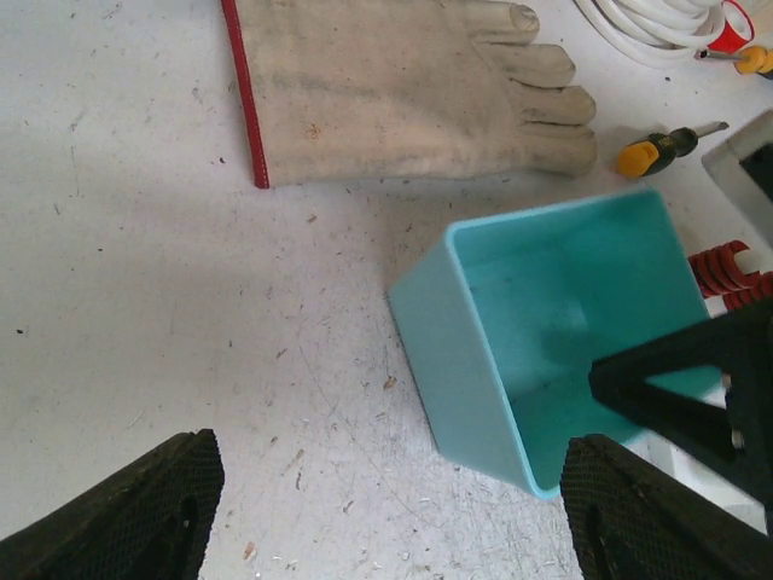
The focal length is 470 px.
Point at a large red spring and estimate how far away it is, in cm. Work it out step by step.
Position in the image: (718, 272)
Endpoints: (717, 246), (733, 292)
Apparent size = sqrt((733 - 717)^2 + (292 - 246)^2) = 49 px
Actual size: about 2.9 cm
Distance from the camera = focal length * actual size / apparent size = 470 * 2.9 / 49 = 27.8 cm
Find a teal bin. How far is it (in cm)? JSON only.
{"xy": [522, 296], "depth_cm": 27.9}
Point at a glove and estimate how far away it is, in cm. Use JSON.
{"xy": [360, 87], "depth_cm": 25.4}
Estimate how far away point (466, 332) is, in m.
0.184
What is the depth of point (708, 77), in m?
0.465
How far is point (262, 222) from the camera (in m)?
0.229
